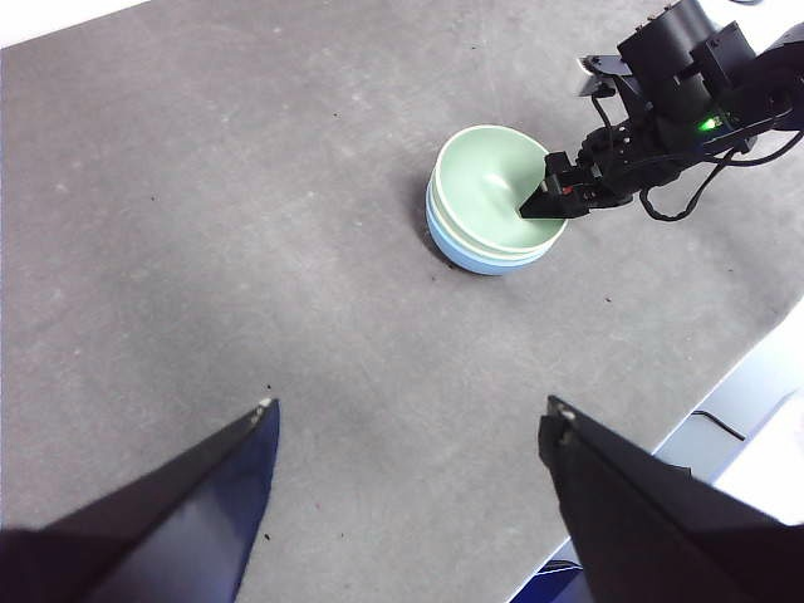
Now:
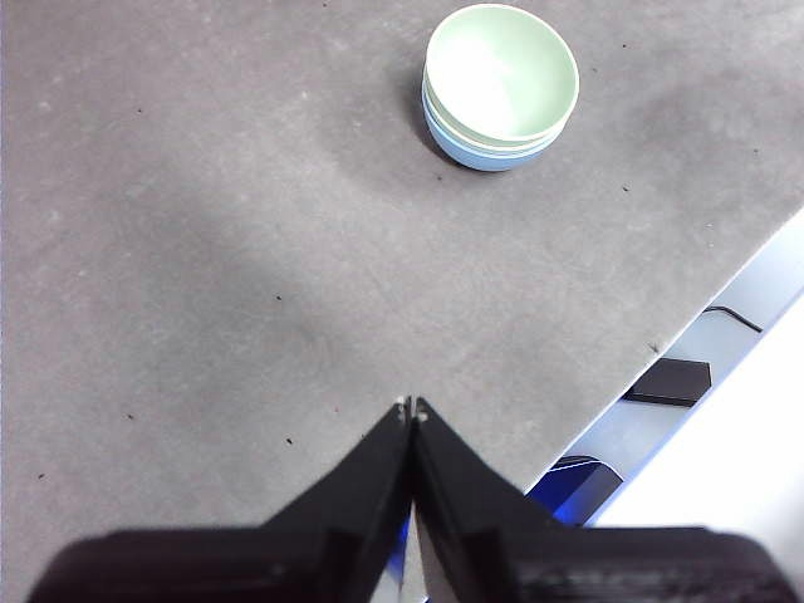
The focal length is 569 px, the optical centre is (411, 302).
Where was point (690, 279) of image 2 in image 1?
[670, 390]
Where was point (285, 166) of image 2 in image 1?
[287, 259]
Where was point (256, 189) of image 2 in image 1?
[257, 278]
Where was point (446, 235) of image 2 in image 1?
[437, 333]
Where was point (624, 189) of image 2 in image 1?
[607, 299]
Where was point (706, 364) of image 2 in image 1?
[687, 469]
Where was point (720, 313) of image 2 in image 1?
[701, 418]
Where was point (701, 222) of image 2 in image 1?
[680, 336]
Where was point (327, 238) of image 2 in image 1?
[321, 329]
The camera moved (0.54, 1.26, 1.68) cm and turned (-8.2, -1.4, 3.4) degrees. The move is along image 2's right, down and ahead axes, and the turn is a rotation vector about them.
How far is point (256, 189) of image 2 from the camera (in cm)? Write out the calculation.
Same point in image 1: (257, 278)
Lens distortion: small
Corrected for the turn = (257, 278) rotated by (8.2, 1.4, -3.4) degrees = (266, 205)
Parallax in y = 205 - 189 = 16 px
Pixels from centre = 205 - 302 = -97 px
Depth = (focal length · move down - pixels from centre · move ahead) / parallax = (569 · 1.26 - (-97) · 1.68) / 16 = (716.94 - (-162.96)) / 16 = 879.9 / 16 = 55.0 cm
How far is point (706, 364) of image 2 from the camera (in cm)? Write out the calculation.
Same point in image 1: (687, 469)
Lens distortion: small
Corrected for the turn = (687, 469) rotated by (8.2, 1.4, -3.4) degrees = (703, 369)
Parallax in y = 369 - 364 = 5 px, too small to triangulate
Estimated depth ≈ 134.0 cm
